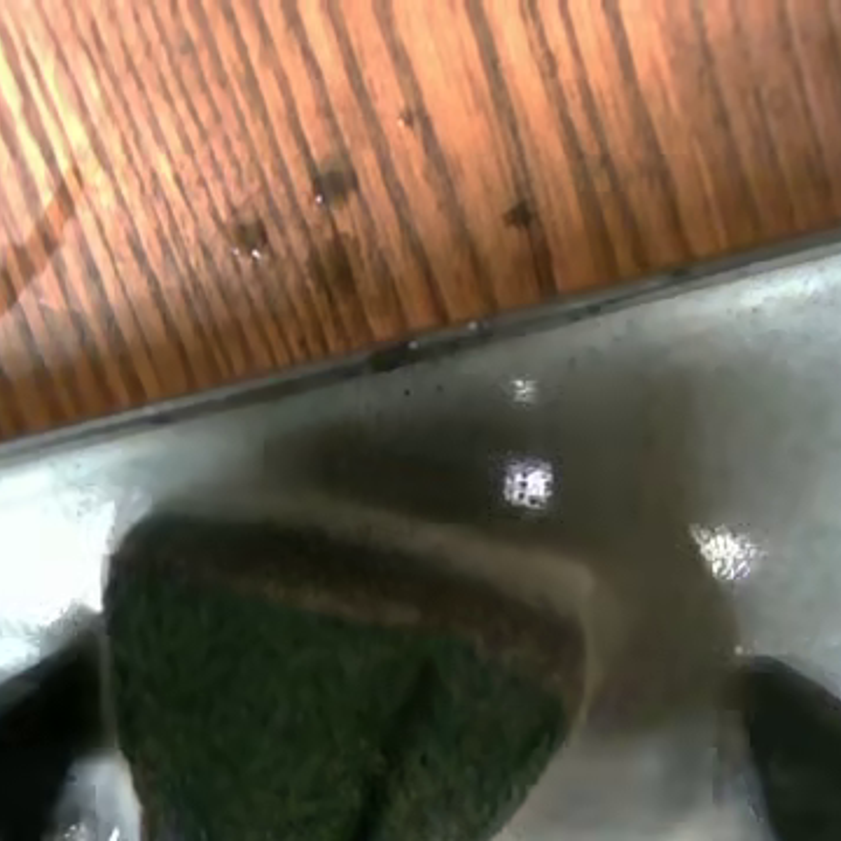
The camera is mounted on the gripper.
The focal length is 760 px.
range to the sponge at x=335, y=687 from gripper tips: 1.3 cm
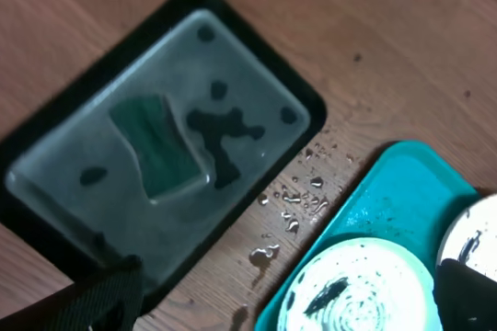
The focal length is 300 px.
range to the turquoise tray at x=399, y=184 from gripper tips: 29.1 cm
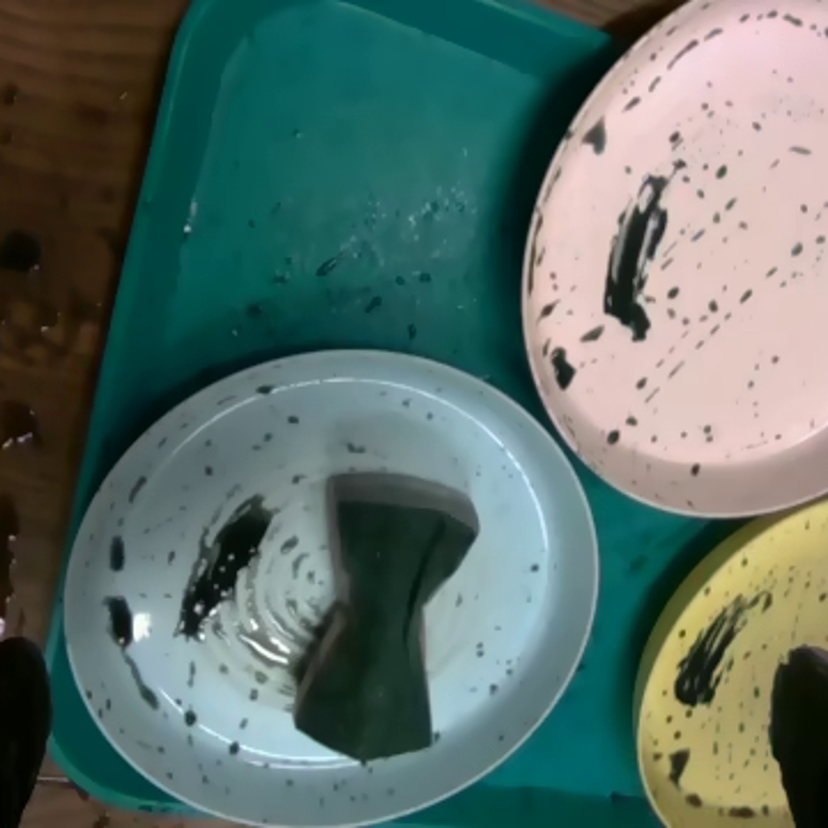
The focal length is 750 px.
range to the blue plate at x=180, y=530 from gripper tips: 18.3 cm
